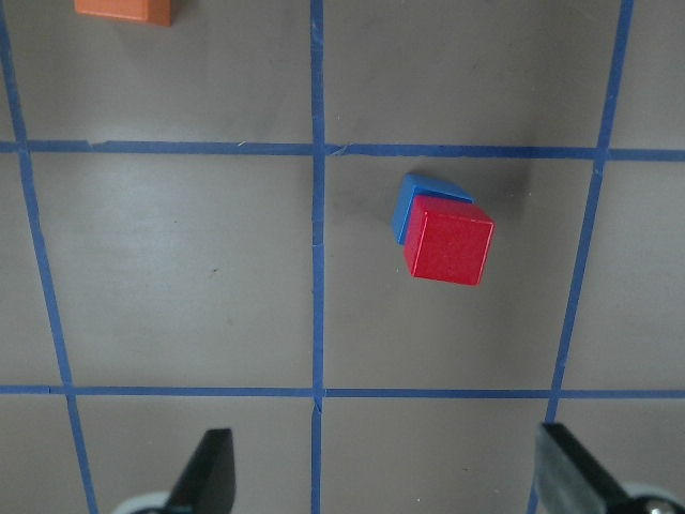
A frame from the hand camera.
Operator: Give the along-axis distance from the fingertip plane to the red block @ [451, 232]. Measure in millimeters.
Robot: 187mm
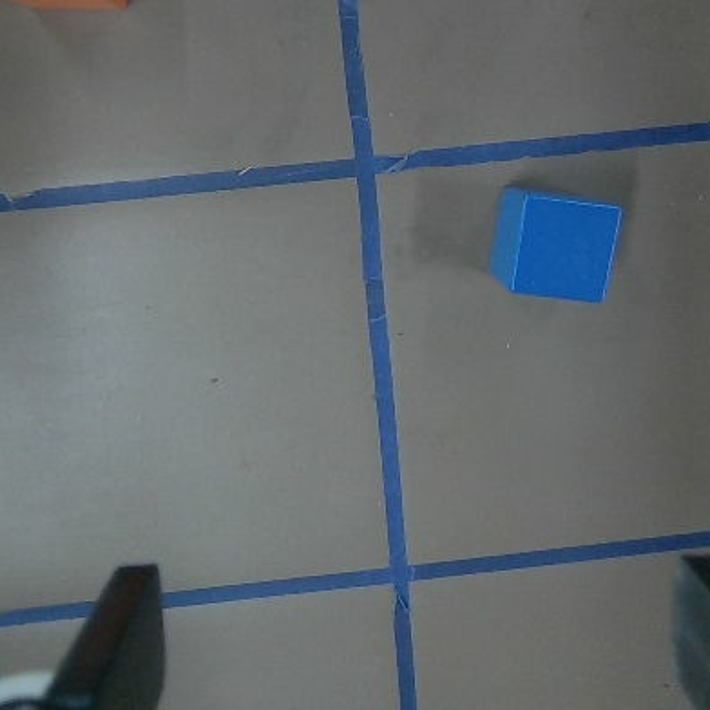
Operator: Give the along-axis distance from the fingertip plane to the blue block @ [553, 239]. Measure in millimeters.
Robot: 259mm
